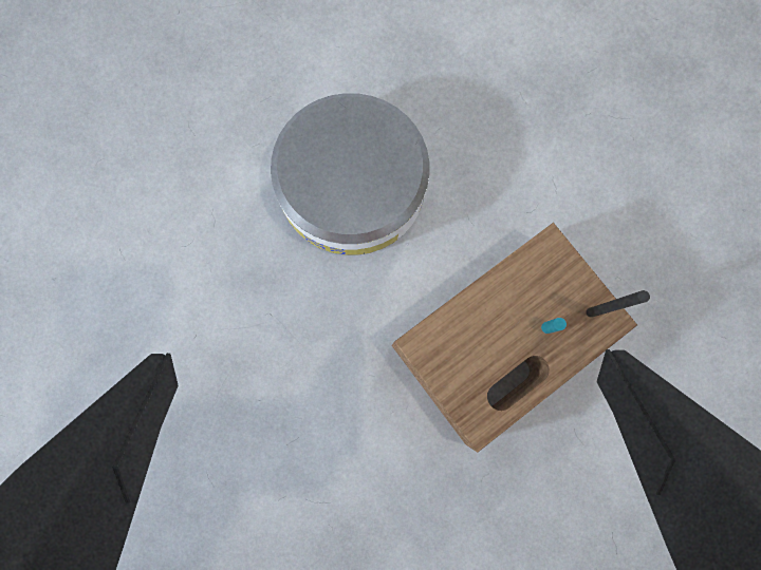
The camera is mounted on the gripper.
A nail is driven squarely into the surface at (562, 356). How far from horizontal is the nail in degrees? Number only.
90
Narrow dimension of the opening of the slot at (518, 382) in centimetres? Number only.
1.3
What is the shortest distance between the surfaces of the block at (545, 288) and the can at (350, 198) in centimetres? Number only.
4.6
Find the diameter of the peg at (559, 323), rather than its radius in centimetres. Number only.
0.6
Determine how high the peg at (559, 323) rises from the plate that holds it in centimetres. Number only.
1.9
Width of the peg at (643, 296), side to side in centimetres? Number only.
0.5
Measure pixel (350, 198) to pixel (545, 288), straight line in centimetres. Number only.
11.1
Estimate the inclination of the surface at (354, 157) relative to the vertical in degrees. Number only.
90
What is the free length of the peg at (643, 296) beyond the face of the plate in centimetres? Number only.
5.5
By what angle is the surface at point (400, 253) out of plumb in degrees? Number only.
90
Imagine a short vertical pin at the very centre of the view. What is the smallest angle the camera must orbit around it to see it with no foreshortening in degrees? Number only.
80
